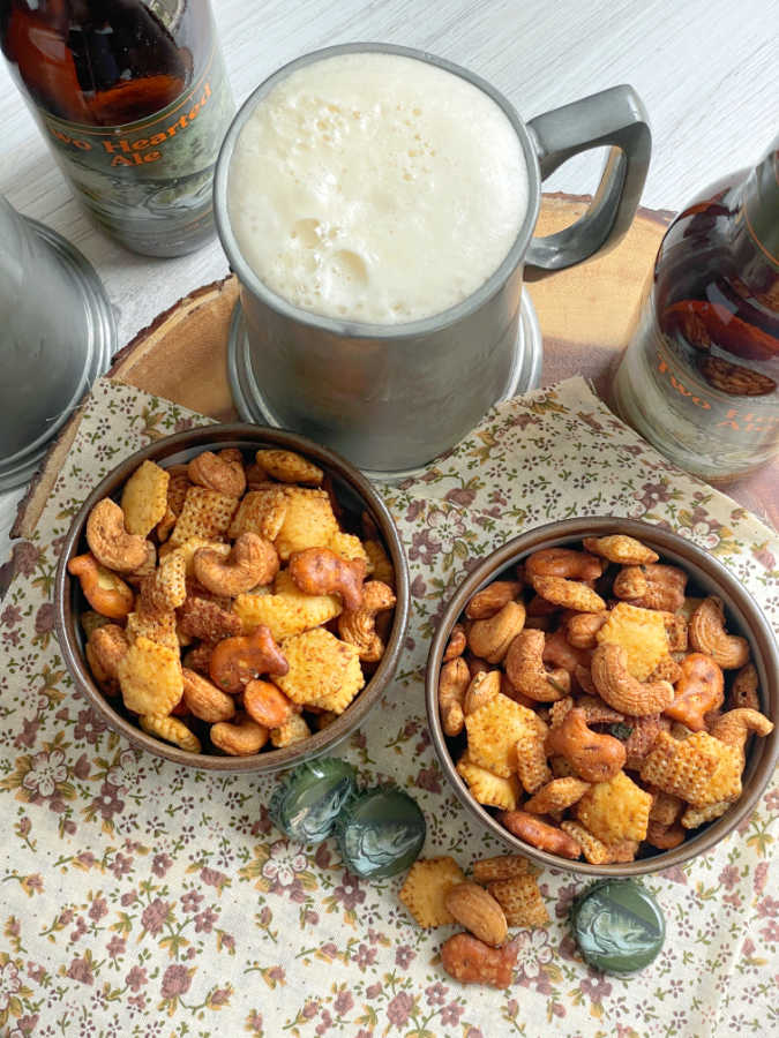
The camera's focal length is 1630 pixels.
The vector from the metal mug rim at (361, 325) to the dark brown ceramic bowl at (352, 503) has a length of 9.8 cm.
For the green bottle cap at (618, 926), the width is 3.0 cm.
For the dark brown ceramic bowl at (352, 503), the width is 10.5 cm.
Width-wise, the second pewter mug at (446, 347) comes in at 13.4 cm.
